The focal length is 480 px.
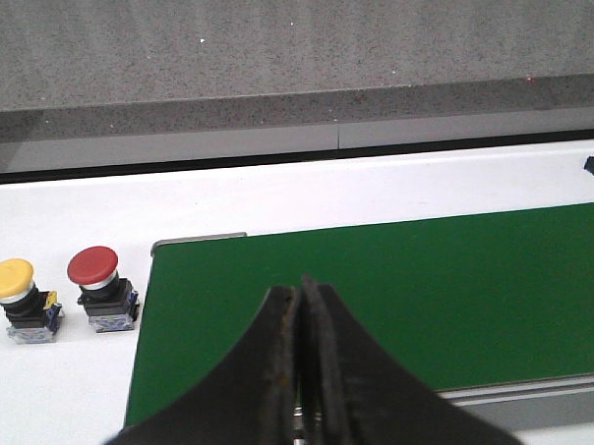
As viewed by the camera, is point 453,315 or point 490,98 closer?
point 453,315

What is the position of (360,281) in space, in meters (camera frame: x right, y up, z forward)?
(0.048, -0.045, 0.367)

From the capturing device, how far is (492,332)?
0.33 metres

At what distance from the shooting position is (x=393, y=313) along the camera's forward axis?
34.4cm

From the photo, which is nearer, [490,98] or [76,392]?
[76,392]

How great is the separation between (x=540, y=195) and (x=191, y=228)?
14.86 inches

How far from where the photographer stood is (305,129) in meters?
0.56

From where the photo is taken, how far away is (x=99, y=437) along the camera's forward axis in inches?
14.30

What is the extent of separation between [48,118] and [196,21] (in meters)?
0.26

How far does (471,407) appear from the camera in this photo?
315mm

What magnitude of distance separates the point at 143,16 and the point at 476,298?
1.999 feet

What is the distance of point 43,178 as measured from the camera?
58.9 centimetres

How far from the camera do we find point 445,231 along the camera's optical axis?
40.0cm

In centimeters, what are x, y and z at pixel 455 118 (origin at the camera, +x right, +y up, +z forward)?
(18.7, 12.3, 56.7)

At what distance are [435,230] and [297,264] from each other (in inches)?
4.68

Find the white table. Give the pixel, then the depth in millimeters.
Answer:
[61,405], 381 millimeters

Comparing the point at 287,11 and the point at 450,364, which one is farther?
the point at 287,11

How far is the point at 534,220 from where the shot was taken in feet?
1.32
